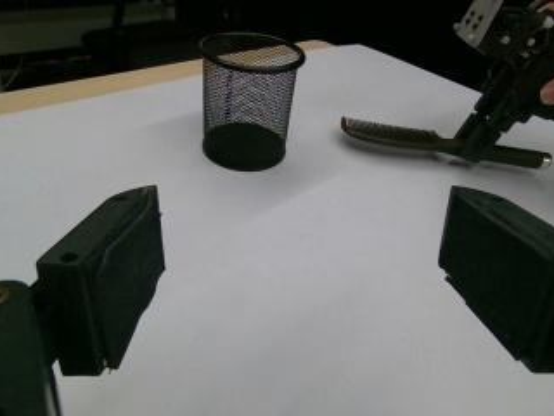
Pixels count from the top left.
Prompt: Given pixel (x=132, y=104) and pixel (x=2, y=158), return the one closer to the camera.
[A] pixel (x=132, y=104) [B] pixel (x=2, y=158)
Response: B

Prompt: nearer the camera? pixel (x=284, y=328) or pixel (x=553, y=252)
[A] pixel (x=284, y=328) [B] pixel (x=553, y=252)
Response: B

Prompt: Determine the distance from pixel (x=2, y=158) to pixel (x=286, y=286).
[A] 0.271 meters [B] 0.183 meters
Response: A

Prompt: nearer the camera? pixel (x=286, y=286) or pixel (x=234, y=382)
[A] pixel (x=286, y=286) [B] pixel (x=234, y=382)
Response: B

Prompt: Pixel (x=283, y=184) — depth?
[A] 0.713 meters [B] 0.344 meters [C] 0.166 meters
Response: B

